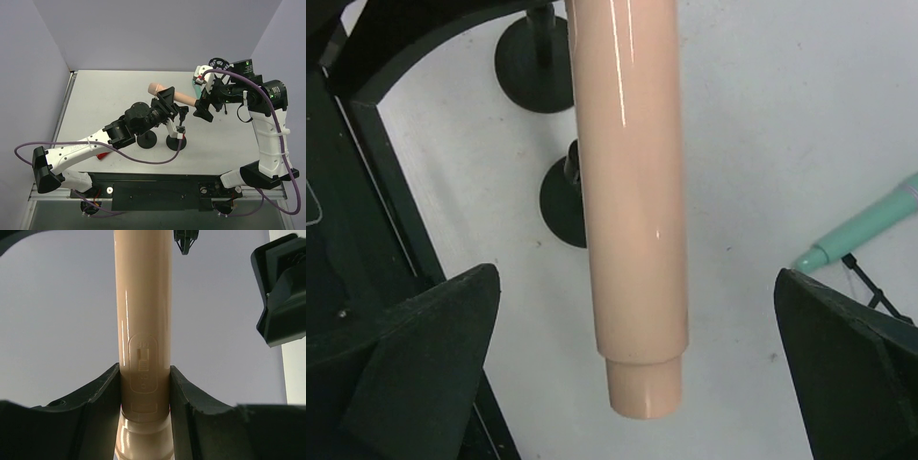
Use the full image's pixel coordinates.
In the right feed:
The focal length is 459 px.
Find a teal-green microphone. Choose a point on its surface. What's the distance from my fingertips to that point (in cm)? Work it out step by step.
Where the fingertips would meet: at (635, 277), depth ~ 14.9 cm
Teal-green microphone: at (880, 219), depth ~ 55.4 cm
Forward = object depth - fingertip depth = 55.4 - 14.9 = 40.5 cm
Right of the fingertips ~ 29.0 cm
Down from the fingertips ~ -1.9 cm
Distance = sqrt(forward**2 + right**2 + down**2) = sqrt(40.5**2 + 29.0**2 + (-1.9)**2) = 49.8 cm
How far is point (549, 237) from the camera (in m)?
0.517
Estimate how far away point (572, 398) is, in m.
0.520
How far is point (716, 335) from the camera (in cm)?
55.0
